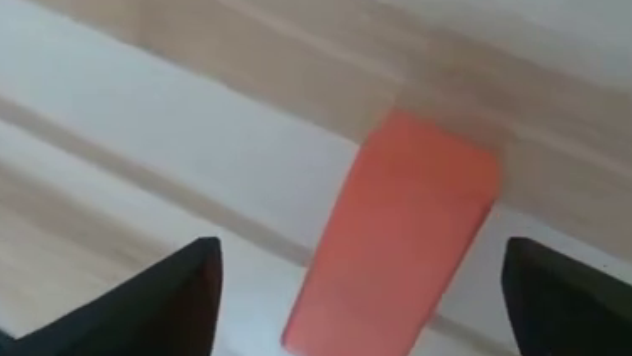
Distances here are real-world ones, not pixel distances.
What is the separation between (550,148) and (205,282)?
0.088m

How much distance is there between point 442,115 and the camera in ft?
0.441

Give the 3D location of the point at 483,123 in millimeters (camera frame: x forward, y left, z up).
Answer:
(133, -41, 13)

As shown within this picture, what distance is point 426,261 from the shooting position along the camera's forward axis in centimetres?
12.0

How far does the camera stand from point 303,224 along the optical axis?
0.159 meters

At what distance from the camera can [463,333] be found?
160mm

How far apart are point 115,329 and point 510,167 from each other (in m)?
0.102

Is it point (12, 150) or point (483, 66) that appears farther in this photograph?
point (12, 150)

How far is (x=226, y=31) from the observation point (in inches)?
5.54

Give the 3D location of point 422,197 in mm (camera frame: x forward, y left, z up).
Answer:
(114, -22, -4)

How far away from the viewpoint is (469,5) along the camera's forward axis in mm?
122

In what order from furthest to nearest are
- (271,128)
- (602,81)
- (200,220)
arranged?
(200,220) > (271,128) > (602,81)

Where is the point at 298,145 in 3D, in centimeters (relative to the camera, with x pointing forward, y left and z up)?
(14.9, 0.5, 0.9)

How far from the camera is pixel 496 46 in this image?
0.409ft

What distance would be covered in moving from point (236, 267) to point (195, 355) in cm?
8.3

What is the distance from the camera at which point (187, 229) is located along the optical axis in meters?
0.172

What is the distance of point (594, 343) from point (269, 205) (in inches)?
3.91

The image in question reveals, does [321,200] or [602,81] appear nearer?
[602,81]

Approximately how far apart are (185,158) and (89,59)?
39 millimetres

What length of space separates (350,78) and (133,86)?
0.209 feet

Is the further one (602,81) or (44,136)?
(44,136)

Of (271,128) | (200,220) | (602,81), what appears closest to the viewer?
(602,81)

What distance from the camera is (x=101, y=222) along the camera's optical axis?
0.180 metres
